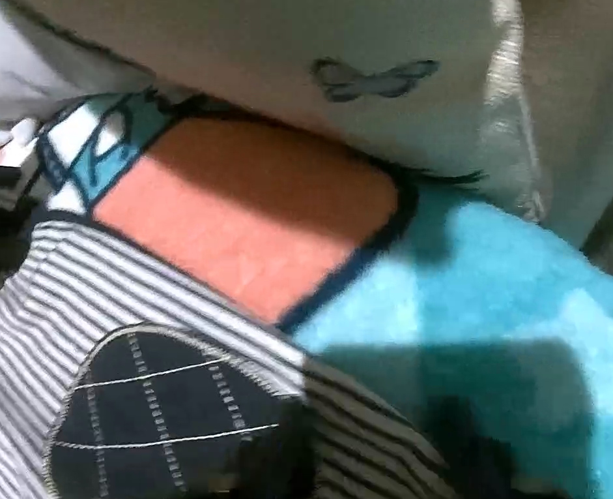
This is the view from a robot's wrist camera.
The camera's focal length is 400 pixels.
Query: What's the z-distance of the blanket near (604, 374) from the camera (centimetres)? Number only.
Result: 9.1
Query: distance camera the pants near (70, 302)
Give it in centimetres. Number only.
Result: 16.1
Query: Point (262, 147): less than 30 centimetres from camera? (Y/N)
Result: Y
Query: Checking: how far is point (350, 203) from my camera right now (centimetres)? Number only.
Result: 14.2
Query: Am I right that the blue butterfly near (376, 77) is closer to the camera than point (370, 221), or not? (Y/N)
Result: Y
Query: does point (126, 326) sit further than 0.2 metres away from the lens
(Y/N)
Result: N
